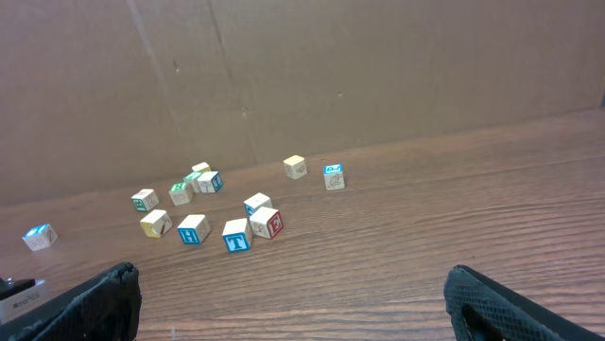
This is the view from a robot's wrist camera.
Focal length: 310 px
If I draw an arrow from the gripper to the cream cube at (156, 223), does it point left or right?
left

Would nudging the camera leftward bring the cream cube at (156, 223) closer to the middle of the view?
yes

